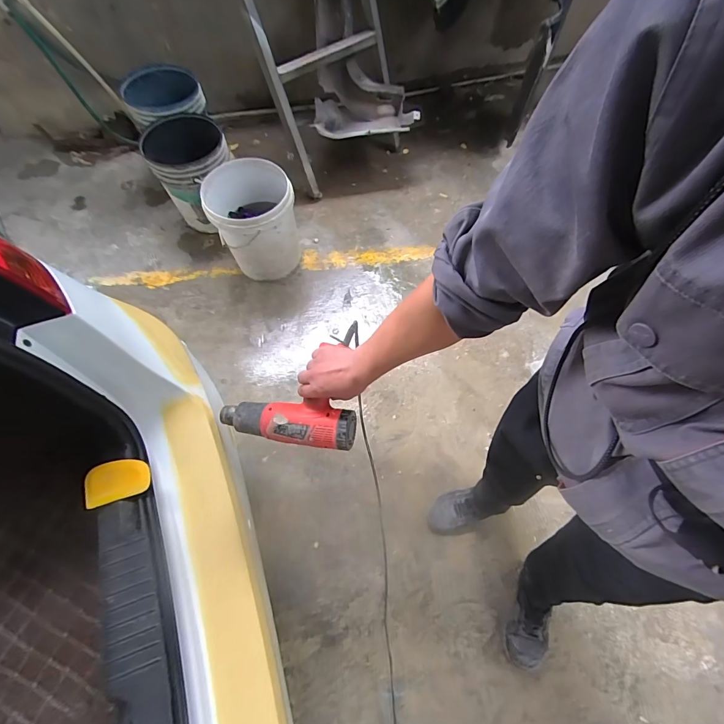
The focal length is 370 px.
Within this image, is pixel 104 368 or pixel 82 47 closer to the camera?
pixel 104 368

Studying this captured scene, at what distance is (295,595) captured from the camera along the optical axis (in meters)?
1.114

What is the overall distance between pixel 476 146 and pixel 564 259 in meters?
2.151

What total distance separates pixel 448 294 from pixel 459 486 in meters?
1.042

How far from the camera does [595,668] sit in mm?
1033

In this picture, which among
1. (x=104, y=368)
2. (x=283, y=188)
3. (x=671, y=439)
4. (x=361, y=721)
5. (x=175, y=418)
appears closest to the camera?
(x=671, y=439)

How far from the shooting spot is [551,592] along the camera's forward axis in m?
0.956

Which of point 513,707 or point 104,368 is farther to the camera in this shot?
point 513,707

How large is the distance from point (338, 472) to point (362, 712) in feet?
2.064

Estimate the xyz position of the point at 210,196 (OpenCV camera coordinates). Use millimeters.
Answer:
(-606, -672, 1494)

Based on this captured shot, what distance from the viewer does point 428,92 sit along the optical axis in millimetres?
2268

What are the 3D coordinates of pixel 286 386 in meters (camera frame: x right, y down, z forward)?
(-0.287, 0.092, 1.433)

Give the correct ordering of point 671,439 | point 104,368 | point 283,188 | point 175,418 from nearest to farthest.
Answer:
point 671,439 < point 104,368 < point 175,418 < point 283,188

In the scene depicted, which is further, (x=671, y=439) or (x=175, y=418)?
(x=175, y=418)

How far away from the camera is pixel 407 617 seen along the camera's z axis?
3.563 feet

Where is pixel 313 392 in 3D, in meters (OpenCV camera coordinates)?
(-0.078, 0.048, 0.598)

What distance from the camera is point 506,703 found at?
1002mm

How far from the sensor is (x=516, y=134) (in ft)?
6.147

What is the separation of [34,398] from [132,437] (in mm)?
196

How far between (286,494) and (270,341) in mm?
601

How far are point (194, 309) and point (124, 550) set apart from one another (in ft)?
3.852

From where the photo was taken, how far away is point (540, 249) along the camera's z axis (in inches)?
9.96

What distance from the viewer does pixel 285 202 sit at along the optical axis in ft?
4.324
